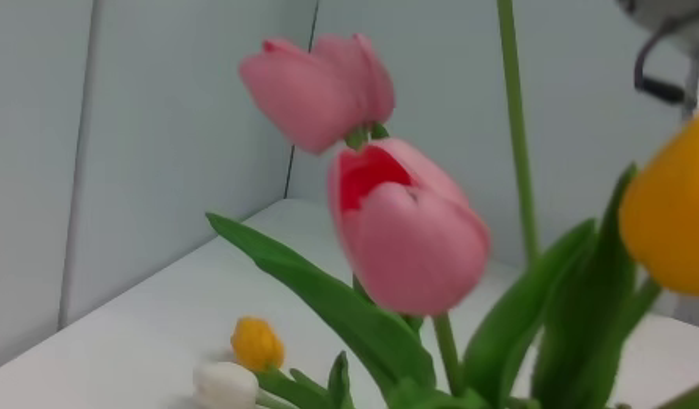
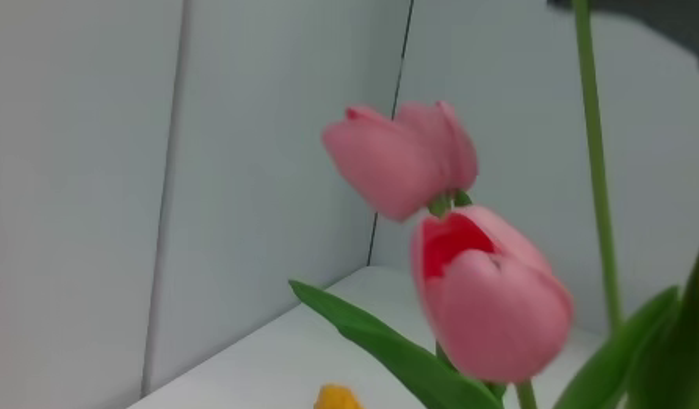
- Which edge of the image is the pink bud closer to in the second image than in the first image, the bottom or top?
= bottom
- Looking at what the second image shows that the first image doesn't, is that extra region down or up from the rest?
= up
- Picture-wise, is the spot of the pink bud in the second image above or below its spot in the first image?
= below
